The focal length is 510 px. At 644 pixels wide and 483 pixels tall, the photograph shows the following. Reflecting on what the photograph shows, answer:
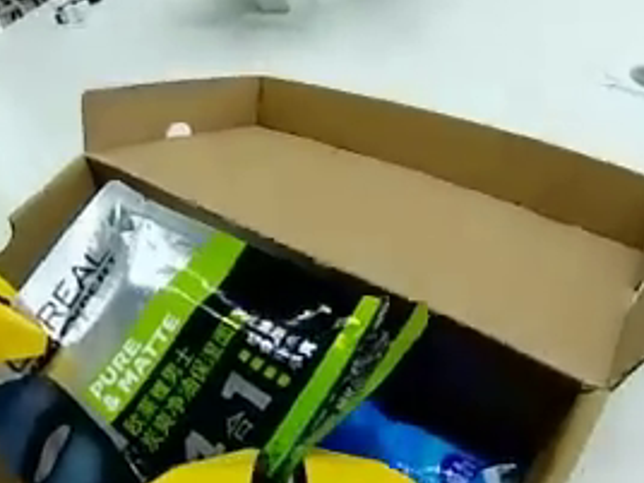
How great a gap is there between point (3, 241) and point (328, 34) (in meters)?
0.404

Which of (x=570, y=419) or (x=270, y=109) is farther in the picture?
(x=270, y=109)

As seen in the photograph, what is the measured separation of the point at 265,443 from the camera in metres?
0.125

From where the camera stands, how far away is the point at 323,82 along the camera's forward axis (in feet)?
1.493

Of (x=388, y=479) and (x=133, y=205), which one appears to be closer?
(x=388, y=479)

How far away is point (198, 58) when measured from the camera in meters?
0.573

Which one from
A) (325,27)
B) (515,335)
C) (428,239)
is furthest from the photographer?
(325,27)

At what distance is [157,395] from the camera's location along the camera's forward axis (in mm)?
145

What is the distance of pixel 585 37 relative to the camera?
1.395ft

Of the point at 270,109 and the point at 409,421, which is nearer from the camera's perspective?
the point at 409,421

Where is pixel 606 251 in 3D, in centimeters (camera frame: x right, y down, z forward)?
(14.5, 0.6, 22.8)

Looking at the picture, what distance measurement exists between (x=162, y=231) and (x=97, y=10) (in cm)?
102.1

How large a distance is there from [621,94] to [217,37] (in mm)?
483

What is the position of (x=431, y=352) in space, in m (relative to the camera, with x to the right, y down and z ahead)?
(0.037, 0.037, 0.167)

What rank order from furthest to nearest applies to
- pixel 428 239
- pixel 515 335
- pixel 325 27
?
pixel 325 27 → pixel 428 239 → pixel 515 335

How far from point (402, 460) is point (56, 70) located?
2.654 feet

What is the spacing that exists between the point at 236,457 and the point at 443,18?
522mm

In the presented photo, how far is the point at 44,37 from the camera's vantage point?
94.3 centimetres

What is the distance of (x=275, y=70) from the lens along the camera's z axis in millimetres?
497

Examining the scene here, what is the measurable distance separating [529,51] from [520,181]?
0.724ft

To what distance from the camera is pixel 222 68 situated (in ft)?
1.754

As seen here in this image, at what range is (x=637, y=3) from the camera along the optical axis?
460 millimetres

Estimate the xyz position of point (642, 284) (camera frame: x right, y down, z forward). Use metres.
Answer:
(0.134, 0.019, 0.181)
